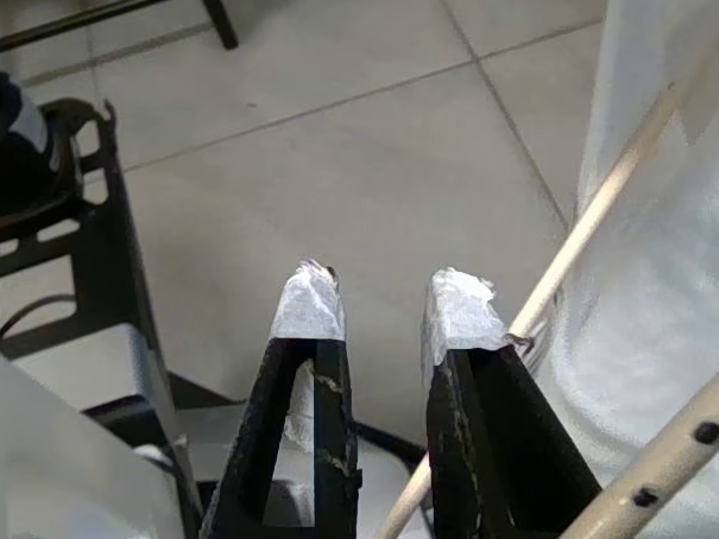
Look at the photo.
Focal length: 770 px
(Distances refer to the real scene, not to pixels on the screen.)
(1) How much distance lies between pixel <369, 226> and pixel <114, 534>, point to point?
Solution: About 0.79 m
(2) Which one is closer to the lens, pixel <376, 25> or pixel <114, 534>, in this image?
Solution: Pixel <114, 534>
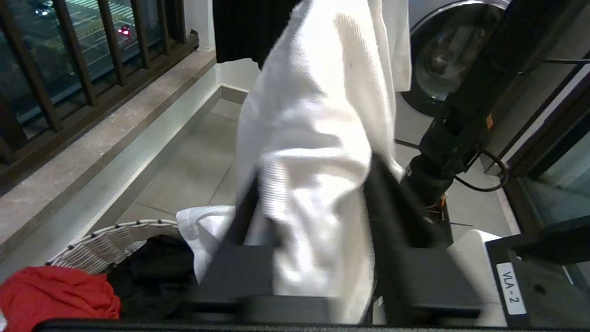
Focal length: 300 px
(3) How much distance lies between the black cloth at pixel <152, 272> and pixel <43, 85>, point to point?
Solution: About 0.50 m
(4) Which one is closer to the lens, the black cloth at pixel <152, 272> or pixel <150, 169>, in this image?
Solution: The black cloth at pixel <152, 272>
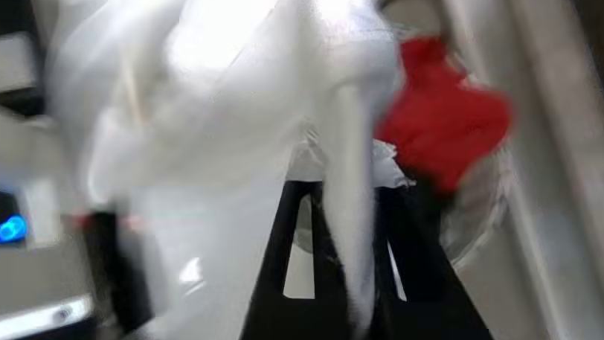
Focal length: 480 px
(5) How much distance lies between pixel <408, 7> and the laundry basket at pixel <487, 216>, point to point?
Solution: About 0.59 m
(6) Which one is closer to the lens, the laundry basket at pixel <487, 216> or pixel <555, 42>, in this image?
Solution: The laundry basket at pixel <487, 216>
